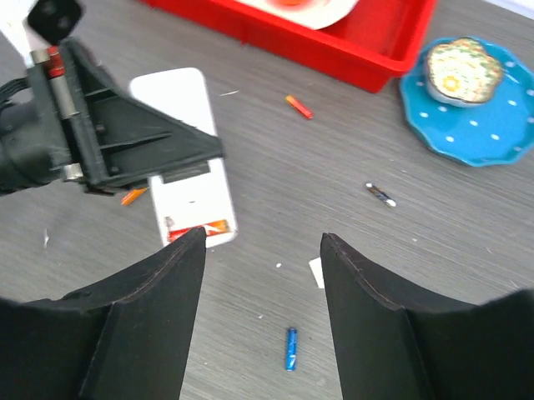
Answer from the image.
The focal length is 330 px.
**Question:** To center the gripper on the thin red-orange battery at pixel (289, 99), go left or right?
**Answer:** Right, as far as I can tell.

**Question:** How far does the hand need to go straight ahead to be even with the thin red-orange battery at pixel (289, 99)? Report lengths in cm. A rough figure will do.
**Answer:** Around 30 cm to go.

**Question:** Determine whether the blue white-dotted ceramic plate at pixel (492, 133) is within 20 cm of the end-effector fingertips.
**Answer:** nope

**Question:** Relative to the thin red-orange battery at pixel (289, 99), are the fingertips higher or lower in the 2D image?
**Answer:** The fingertips are lower in the 2D image.

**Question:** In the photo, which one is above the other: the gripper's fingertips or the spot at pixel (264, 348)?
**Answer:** The gripper's fingertips appear above the spot at pixel (264, 348) in the photo.

